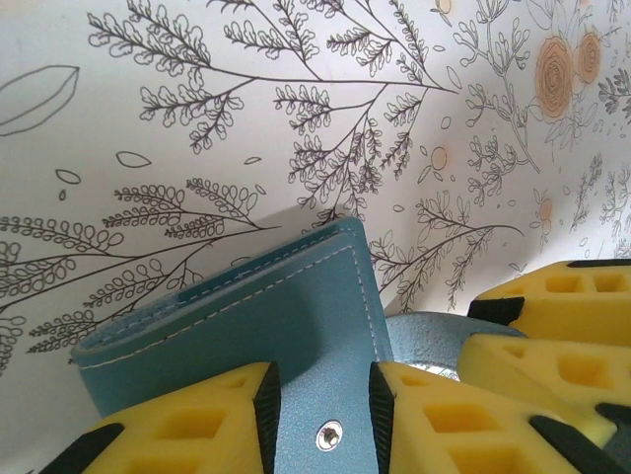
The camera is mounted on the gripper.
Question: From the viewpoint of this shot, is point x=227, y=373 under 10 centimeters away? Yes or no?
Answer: Yes

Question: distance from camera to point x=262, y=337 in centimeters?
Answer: 9.2 centimeters

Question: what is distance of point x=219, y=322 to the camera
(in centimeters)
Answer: 8.6 centimeters

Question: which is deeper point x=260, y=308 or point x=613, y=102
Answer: Point x=613, y=102

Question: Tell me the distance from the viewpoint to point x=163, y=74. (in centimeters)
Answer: 8.7 centimeters

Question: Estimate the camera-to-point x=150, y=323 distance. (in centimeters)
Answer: 8.4 centimeters

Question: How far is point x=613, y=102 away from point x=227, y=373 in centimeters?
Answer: 27.9 centimeters

